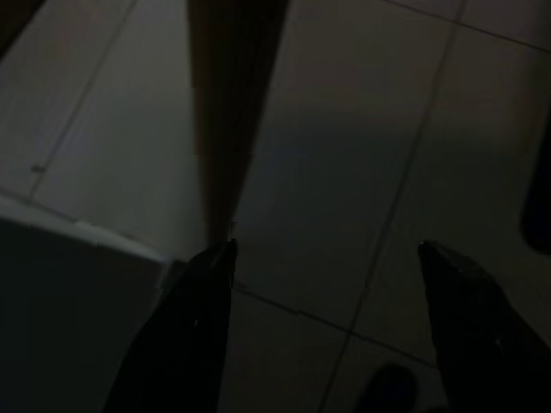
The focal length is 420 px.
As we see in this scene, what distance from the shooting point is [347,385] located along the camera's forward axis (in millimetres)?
667

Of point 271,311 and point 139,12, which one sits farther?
point 139,12

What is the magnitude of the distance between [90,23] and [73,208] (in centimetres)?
39.1

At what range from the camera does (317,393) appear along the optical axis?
66.9cm

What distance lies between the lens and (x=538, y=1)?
2.654ft

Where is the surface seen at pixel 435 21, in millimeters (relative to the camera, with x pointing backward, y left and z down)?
(-810, -317, -367)

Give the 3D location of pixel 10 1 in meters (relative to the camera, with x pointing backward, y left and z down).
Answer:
(-0.873, 0.536, -0.416)

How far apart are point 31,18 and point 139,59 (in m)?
0.256

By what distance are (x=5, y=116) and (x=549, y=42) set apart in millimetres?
1087

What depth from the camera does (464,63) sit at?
0.788 m

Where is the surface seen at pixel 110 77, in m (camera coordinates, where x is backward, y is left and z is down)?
(-0.854, 0.330, -0.258)

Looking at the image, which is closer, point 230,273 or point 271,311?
point 230,273

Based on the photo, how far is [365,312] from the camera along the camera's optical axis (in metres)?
0.690

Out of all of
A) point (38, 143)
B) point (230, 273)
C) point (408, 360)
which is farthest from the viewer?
point (38, 143)

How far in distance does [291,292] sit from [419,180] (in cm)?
30.2

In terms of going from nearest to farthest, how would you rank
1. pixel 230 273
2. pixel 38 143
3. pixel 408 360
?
pixel 230 273 < pixel 408 360 < pixel 38 143

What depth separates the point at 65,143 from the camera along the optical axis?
826 mm

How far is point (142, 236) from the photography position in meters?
0.763

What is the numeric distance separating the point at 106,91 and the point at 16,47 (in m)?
0.223

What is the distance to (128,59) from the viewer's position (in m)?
0.857

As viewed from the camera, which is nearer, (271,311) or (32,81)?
(271,311)

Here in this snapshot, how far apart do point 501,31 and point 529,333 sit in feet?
2.974

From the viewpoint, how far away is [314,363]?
679 mm
